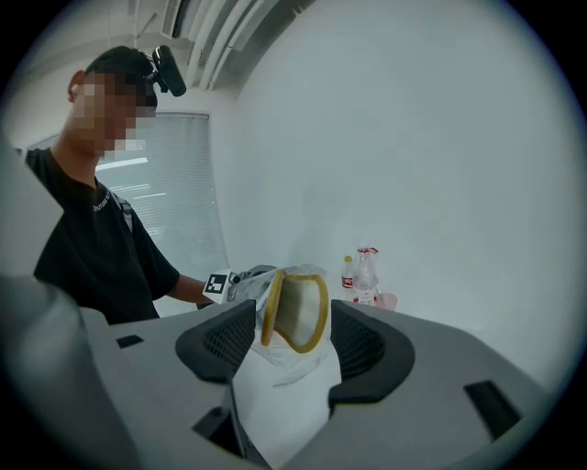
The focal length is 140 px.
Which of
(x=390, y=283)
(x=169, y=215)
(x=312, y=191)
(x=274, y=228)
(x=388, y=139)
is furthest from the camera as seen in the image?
(x=169, y=215)

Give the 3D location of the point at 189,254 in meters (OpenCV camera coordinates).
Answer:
(-0.865, 0.180, 1.006)

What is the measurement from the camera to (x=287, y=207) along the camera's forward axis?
27.55 inches

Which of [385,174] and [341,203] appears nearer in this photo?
[385,174]

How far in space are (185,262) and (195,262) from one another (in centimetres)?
8.6

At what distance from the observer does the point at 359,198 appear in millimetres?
469

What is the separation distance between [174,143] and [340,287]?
5.476ft

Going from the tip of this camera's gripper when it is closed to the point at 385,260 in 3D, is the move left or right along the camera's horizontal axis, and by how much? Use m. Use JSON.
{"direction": "right", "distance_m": 0.339}

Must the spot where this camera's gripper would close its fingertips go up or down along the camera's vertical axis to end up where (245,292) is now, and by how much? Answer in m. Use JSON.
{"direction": "down", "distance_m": 0.088}

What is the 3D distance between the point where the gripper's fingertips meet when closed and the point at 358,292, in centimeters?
45.8

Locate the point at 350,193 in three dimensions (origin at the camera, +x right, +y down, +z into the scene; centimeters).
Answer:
(22.2, -15.2, 48.9)

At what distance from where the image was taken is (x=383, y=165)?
1.233 ft

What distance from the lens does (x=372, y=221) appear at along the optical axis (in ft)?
1.47

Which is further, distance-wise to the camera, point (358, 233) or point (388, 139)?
point (358, 233)

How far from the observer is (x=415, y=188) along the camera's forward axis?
320mm

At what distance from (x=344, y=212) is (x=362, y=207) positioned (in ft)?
0.26

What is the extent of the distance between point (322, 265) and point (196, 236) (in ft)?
3.42

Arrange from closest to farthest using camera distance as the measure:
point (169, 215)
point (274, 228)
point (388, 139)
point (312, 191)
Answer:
point (388, 139) → point (312, 191) → point (274, 228) → point (169, 215)

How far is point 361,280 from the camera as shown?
19.44 inches

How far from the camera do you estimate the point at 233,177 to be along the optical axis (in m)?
1.00

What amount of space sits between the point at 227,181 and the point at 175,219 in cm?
54.0

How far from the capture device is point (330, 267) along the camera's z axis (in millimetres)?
614

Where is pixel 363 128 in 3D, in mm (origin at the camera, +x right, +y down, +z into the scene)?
(252, -371, 386)

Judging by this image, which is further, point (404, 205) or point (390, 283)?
point (390, 283)

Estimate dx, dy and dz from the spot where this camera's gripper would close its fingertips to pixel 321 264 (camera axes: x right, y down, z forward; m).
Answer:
(0.146, 0.096, 0.531)

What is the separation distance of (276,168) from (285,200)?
18.5 cm

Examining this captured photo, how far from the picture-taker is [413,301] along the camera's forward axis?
36.7 cm
